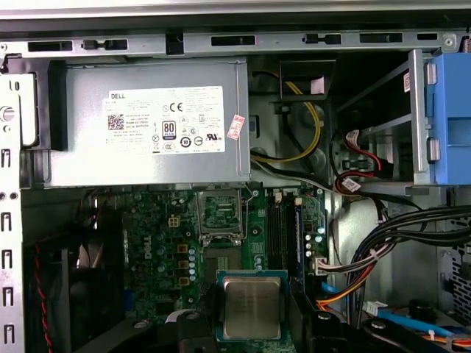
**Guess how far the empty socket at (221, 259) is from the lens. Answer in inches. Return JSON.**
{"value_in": 12.8}

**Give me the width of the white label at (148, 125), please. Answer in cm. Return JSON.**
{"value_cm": 4.3}

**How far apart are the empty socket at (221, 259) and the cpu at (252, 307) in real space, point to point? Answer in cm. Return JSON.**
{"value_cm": 18.0}

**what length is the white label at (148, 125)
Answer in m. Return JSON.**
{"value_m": 0.075}

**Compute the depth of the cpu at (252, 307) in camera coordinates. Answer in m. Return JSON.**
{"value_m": 0.149}

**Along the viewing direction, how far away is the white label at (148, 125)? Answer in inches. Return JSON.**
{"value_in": 7.3}

